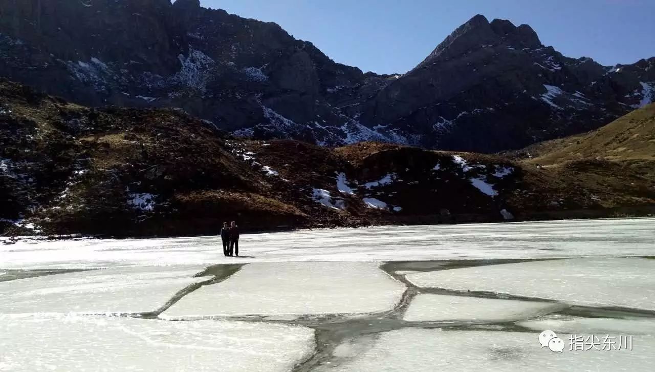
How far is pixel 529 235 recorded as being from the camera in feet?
78.1

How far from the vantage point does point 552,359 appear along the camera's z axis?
15.9 ft

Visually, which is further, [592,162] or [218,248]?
[592,162]

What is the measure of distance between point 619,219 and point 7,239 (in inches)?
2073

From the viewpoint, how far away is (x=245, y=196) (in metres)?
45.0

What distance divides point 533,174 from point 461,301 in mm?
55243

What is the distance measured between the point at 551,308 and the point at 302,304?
4.19 metres

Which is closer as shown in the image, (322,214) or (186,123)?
(322,214)

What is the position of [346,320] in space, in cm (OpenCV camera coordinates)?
(28, 205, 664)

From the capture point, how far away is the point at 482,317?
659 cm

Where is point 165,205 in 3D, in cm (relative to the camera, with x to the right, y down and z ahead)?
(-1531, 186, 4119)

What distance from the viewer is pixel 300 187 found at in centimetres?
5197

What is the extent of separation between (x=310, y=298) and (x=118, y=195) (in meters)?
38.0

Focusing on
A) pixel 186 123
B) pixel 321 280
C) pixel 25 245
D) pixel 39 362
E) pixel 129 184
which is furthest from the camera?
pixel 186 123

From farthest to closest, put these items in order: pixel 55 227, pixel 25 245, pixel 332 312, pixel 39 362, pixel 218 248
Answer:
pixel 55 227 > pixel 25 245 > pixel 218 248 > pixel 332 312 > pixel 39 362

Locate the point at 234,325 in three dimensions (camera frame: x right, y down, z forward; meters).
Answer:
(-1.40, 2.09, 6.54)

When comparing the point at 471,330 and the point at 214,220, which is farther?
the point at 214,220

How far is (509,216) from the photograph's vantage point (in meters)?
48.5

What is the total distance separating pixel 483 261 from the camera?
13.2 metres

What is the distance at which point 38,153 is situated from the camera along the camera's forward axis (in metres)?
43.8

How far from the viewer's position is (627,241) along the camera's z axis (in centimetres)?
1825

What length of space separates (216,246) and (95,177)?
24333mm

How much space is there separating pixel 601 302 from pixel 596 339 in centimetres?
231
